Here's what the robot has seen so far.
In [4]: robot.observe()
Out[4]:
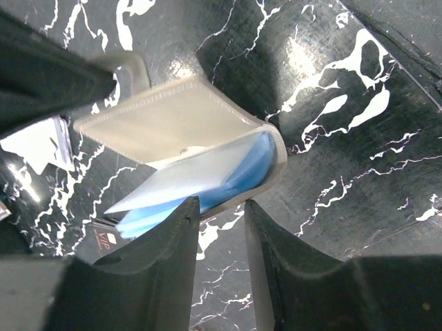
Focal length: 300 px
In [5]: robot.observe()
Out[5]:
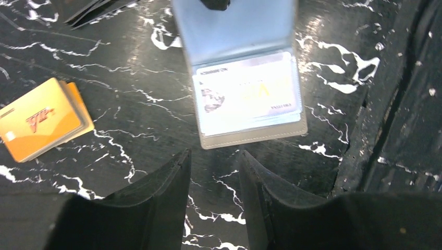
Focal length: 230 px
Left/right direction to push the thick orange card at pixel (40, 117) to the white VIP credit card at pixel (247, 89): right.
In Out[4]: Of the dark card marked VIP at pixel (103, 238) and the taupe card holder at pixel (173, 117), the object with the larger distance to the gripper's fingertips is the dark card marked VIP.
